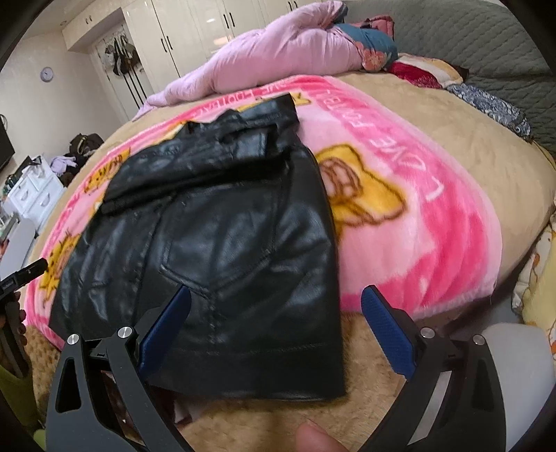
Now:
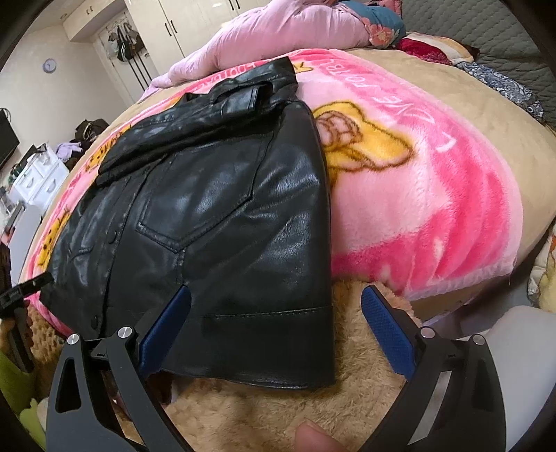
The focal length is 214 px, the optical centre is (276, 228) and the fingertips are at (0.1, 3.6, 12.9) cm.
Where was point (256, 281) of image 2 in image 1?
[283, 324]
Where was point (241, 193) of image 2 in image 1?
[263, 247]
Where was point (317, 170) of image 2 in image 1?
[327, 229]
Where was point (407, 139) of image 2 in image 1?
[401, 192]
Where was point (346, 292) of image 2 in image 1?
[349, 325]
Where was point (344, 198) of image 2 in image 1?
[348, 250]
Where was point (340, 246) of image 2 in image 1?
[344, 290]
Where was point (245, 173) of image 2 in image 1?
[263, 227]
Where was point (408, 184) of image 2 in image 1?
[400, 235]
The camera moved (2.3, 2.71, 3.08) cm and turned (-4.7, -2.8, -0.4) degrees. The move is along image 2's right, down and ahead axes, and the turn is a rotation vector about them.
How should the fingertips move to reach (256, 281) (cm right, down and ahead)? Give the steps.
In image 1: (283, 324)
Lens distortion: small
Corrected for the turn = (283, 324) rotated by (4.7, 2.8, 0.4) degrees = (293, 304)
Disparity in x = 293 - 256 = 37 px
Pixels from centre = 293 - 276 = 17 px
Depth = (focal length * move right - pixels from centre * move ahead) / disparity = (214 * 2.3 - 17 * 3.08) / 37 = (492.2 - 52.36) / 37 = 439.84 / 37 = 11.9 cm
Right of the camera = (x - centre x) * depth / focal length = (256 - 276) * 11.9 / 214 = -1.1 cm
Down from the camera = (y - centre y) * depth / focal length = (281 - 228) * 11.9 / 214 = 2.9 cm
From the fingertips = (right, down, depth) - fingertips = (-1.1, 2.9, 11.9) - (0.1, 3.6, 12.9) = (-1.2, -0.7, -1.0) cm
Between the fingers? yes
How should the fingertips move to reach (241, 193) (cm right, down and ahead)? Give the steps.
In image 1: (263, 247)
Lens distortion: small
Corrected for the turn = (263, 247) rotated by (4.7, 2.8, 0.4) degrees = (273, 229)
Disparity in y = 229 - 193 = 36 px
Pixels from centre = 229 - 228 = 1 px
Depth = (focal length * move down - pixels from centre * move ahead) / disparity = (214 * 2.71 - 1 * 3.08) / 36 = (579.94 - 3.08) / 36 = 576.86 / 36 = 16.0 cm
Right of the camera = (x - centre x) * depth / focal length = (241 - 276) * 16.0 / 214 = -2.6 cm
Down from the camera = (y - centre y) * depth / focal length = (193 - 228) * 16.0 / 214 = -2.6 cm
From the fingertips = (right, down, depth) - fingertips = (-2.6, -2.6, 16.0) - (0.1, 3.6, 12.9) = (-2.7, -6.2, 3.1) cm
Between the fingers? no
